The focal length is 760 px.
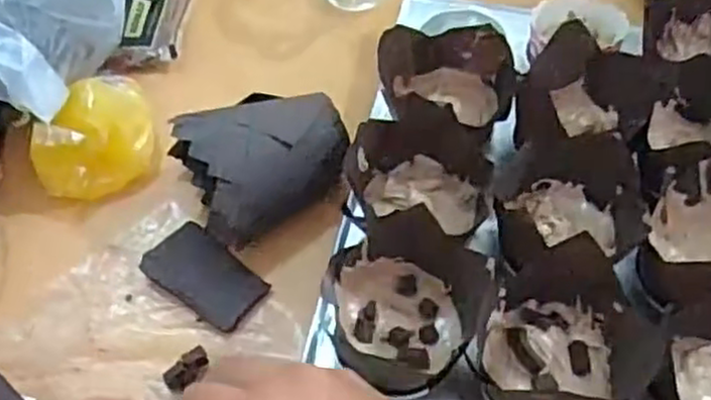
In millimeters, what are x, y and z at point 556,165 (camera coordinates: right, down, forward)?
(114, -20, 435)

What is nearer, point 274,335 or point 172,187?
point 274,335

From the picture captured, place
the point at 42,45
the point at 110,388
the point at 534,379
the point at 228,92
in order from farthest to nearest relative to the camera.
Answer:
the point at 228,92 → the point at 42,45 → the point at 110,388 → the point at 534,379

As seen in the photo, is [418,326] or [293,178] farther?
[293,178]

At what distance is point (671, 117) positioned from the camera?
455 millimetres

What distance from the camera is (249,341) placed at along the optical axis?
0.417 metres

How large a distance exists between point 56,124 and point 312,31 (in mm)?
212

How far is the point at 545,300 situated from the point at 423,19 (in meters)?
0.239

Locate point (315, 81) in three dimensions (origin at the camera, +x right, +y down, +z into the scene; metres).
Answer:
(-0.029, -0.084, 0.536)

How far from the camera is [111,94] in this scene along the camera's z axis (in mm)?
472

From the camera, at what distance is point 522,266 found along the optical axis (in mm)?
387

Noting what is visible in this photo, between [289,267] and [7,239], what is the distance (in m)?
0.170

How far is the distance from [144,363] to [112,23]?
0.776 ft

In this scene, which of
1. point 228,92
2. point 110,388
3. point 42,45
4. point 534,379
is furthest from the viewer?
point 228,92

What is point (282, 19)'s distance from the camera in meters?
0.581

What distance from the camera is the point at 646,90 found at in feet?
1.517

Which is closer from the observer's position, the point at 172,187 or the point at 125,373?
the point at 125,373

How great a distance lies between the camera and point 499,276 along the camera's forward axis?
388mm

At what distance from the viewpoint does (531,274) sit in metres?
0.386

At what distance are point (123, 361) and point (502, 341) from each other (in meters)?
0.201

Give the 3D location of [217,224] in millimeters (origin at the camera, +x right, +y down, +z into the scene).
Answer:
(-83, 15, 452)

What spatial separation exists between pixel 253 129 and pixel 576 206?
0.185m

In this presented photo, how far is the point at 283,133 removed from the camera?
43.8 centimetres
